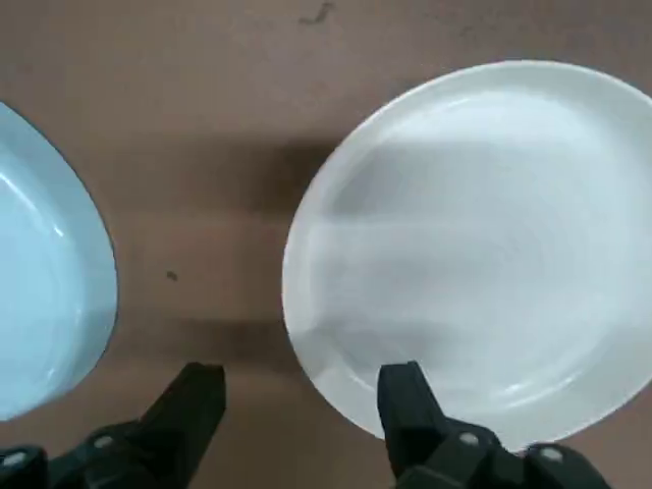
[request] does the camera sit more than 0.4 metres from the spot at (601, 229)
[reply] No
[request] Please tell me the depth of the spot at (504, 350) as seen from the camera.
[reply] 0.200 metres
[request] Looking at this photo, what's the depth of the spot at (138, 54)?
[reply] 0.160 metres
